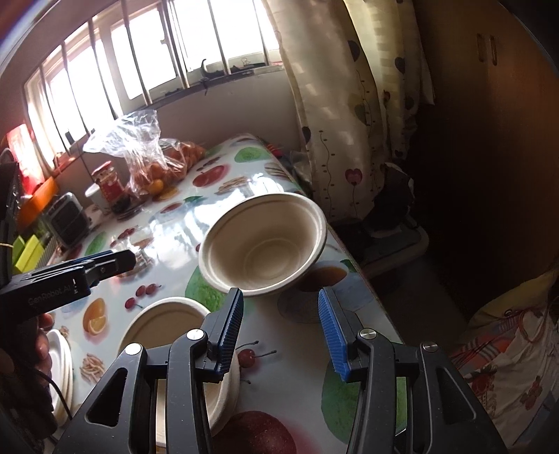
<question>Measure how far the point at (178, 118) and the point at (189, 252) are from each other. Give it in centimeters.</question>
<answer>~53.0 centimetres.</answer>
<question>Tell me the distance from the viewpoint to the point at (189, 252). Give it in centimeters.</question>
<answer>~29.0 centimetres.</answer>
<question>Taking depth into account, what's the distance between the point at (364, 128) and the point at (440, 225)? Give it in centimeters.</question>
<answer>~59.6 centimetres.</answer>
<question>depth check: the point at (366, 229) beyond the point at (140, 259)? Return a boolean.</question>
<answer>True</answer>
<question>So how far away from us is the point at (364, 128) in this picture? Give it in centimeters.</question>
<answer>~39.9 centimetres.</answer>
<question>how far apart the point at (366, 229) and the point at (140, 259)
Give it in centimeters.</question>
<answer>~61.6 centimetres.</answer>
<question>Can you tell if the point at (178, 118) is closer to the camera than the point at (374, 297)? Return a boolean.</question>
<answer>False</answer>
